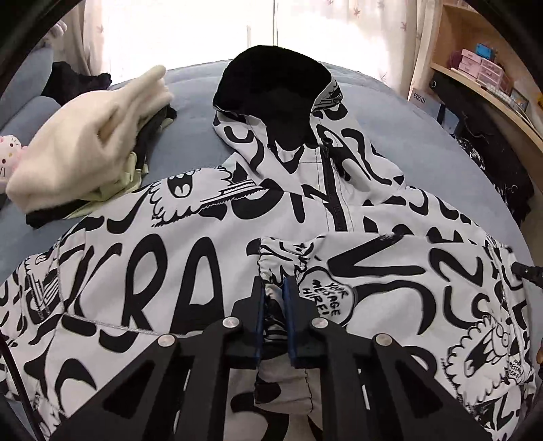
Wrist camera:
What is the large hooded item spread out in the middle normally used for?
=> It is normally worn on the upper body to keep a person warm.
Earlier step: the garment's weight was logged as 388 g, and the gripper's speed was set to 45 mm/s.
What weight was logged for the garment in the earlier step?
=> The garment's weight was logged as 388 g.
Nearer to camera: the white jacket near (170, 271), or the point at (100, 205)?
=> The white jacket near (170, 271)
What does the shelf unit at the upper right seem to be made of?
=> Light wood or wood-look board
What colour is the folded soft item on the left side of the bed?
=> Cream or light beige
